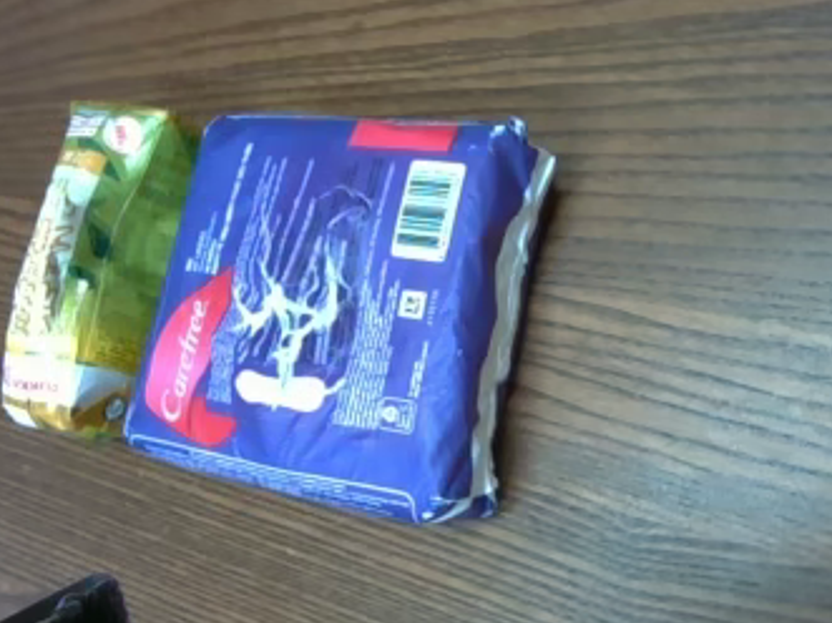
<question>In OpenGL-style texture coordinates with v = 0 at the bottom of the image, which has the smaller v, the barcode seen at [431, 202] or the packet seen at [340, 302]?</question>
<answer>the packet</answer>
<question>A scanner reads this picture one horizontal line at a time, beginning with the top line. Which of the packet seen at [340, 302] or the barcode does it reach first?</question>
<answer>the barcode</answer>
